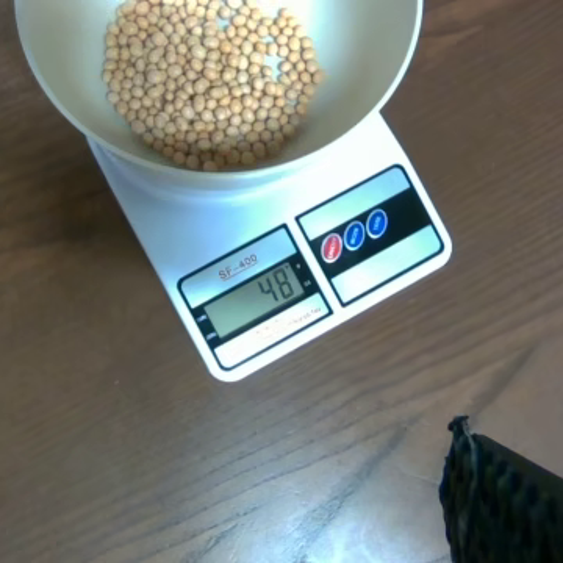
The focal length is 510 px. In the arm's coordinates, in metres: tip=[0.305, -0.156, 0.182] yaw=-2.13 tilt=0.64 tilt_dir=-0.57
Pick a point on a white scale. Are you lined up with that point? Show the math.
White scale: at (280, 257)
Spot straight below the gripper: (206, 406)
Gap right in the image ≈ 0.039 m
Gap up in the image ≈ 0.080 m
Image right, in the arm's axes = (cos(yaw), sin(yaw)) = (cos(-2.13), sin(-2.13)) = (-0.531, -0.848)
Image up, in the arm's axes = (-sin(yaw), cos(yaw)) = (0.848, -0.531)
Move = gap right × image right + gap up × image up = 0.039 × (-0.531, -0.848) + 0.080 × (0.848, -0.531) = (0.047, -0.076) m
Target = tip + move = (0.305, -0.156) + (0.047, -0.076) = (0.352, -0.232) m
Length of the move = √(0.047² + (-0.076)²) = 0.089 m
Lined up (within 0.02 m)? 0.089 ≥ 0.02, so no
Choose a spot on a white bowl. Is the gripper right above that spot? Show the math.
White bowl: at (360, 30)
Spot straight below the gripper: (206, 406)
Gap right in the image ≈ 0.071 m
Gap up in the image ≈ 0.177 m
Image right, in the arm's axes = (cos(yaw), sin(yaw)) = (cos(-2.13), sin(-2.13)) = (-0.531, -0.848)
Image up, in the arm's axes = (-sin(yaw), cos(yaw)) = (0.848, -0.531)
Move = gap right × image right + gap up × image up = 0.071 × (-0.531, -0.848) + 0.177 × (0.848, -0.531) = (0.112, -0.154) m
Target = tip + move = (0.305, -0.156) + (0.112, -0.154) = (0.417, -0.310) m
Length of the move = √(0.112² + (-0.154)²) = 0.190 m
Lined up (within 0.02 m)? 0.190 ≥ 0.02, so no
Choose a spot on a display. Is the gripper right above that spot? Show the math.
Display: at (274, 290)
Spot straight below the gripper: (206, 406)
Gap right in the image ≈ 0.035 m
Gap up in the image ≈ 0.062 m
Image right, in the arm's axes = (cos(yaw), sin(yaw)) = (cos(-2.13), sin(-2.13)) = (-0.531, -0.848)
Image up, in the arm's axes = (-sin(yaw), cos(yaw)) = (0.848, -0.531)
Move = gap right × image right + gap up × image up = 0.035 × (-0.531, -0.848) + 0.062 × (0.848, -0.531) = (0.034, -0.063) m
Target = tip + move = (0.305, -0.156) + (0.034, -0.063) = (0.339, -0.219) m
Length of the move = √(0.034² + (-0.063)²) = 0.072 m
Lined up (within 0.02 m)? 0.072 ≥ 0.02, so no
